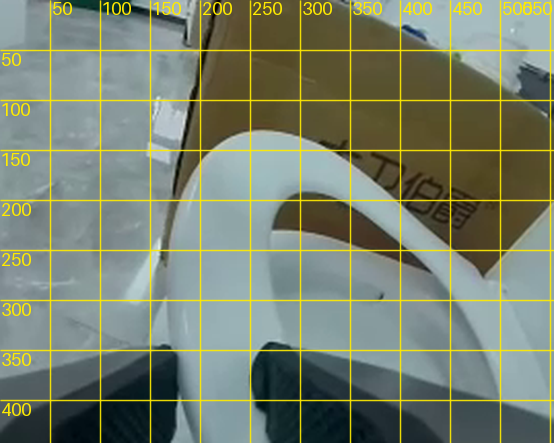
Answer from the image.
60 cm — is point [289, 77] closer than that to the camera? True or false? true
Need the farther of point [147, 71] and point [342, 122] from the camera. The farther one is point [147, 71].
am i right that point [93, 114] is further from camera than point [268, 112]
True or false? true
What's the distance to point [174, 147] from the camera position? Approximately 116.9 cm.
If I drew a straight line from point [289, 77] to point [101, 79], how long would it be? Roughly 146.2 cm in a straight line.
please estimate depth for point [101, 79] Around 141.4 cm.
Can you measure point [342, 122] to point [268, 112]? ~12.3 cm
